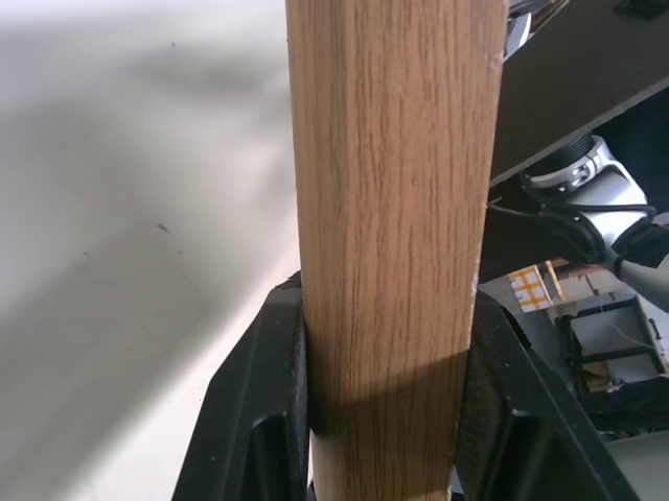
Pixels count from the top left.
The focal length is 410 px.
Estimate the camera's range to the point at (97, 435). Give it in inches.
The depth is 6.1 inches.
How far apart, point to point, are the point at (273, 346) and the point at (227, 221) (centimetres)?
About 18.8 centimetres.
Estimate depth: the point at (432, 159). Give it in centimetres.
Around 6.2 centimetres.
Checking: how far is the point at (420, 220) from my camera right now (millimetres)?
The depth is 64 millimetres.
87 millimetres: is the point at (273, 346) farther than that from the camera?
no
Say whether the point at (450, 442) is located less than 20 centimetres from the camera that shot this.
yes
